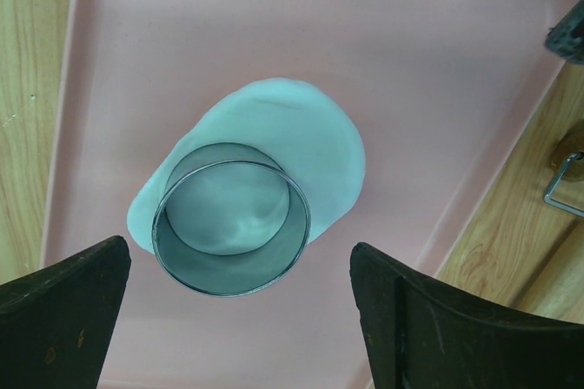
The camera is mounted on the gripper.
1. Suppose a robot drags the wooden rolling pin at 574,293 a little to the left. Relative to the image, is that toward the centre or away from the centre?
toward the centre
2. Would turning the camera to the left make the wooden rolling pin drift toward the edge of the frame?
yes
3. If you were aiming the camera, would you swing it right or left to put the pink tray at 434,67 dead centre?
right
